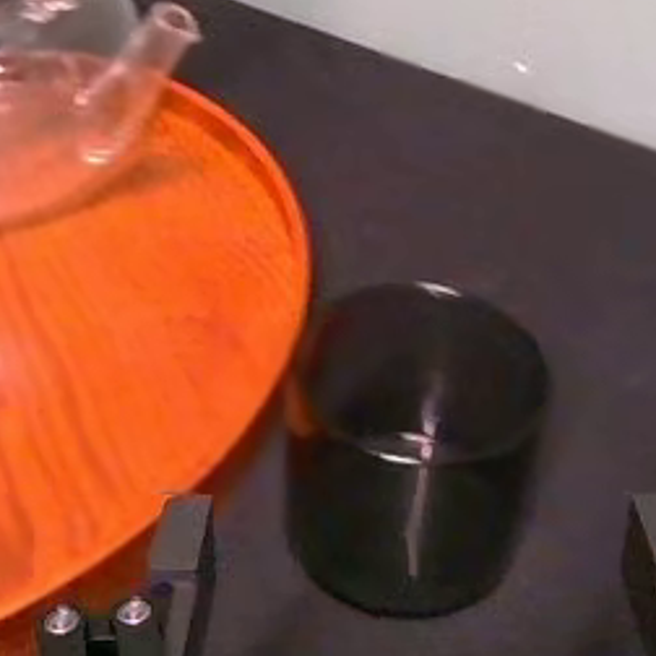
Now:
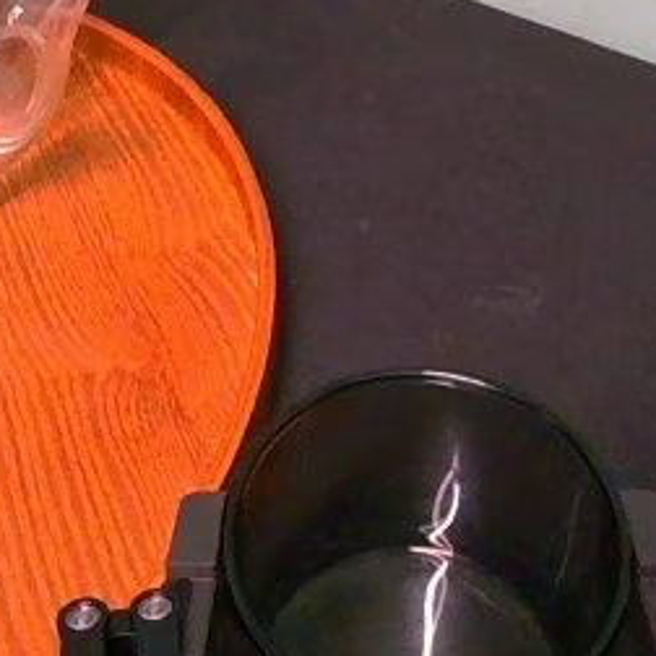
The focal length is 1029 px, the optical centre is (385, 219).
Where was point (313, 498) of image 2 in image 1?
[347, 367]
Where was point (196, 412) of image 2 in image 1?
[248, 343]
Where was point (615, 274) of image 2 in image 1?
[558, 267]
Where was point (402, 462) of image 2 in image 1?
[407, 347]
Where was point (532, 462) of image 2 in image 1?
[495, 340]
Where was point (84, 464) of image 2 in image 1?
[169, 374]
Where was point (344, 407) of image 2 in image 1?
[371, 301]
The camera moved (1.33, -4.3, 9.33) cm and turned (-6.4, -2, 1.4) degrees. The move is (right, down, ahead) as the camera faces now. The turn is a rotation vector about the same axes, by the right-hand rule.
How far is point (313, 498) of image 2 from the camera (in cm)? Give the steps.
In image 1: (347, 367)
Lens distortion: small
With the camera's turn undone = (347, 367) rotated by (6.4, 2, -1.4) degrees = (385, 251)
Shift in y = 251 - 498 = -247 px
Pixels from centre = 251 - 219 = 32 px
Depth = (focal length × move down - pixels from centre × move ahead) / shift = (1029 × (-4.3) - 32 × 9.33) / (-247) = (-4424.7 - 298.56) / (-247) = -4723.26 / (-247) = 19.1 cm
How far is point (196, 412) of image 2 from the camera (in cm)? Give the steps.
In image 1: (248, 343)
Lens distortion: small
With the camera's turn undone = (248, 343) rotated by (6.4, 2, -1.4) degrees = (287, 230)
Shift in y = 230 - 412 = -182 px
Pixels from centre = 230 - 219 = 11 px
Depth = (focal length × move down - pixels from centre × move ahead) / shift = (1029 × (-4.3) - 11 × 9.33) / (-182) = (-4424.7 - 102.63) / (-182) = -4527.33 / (-182) = 24.9 cm
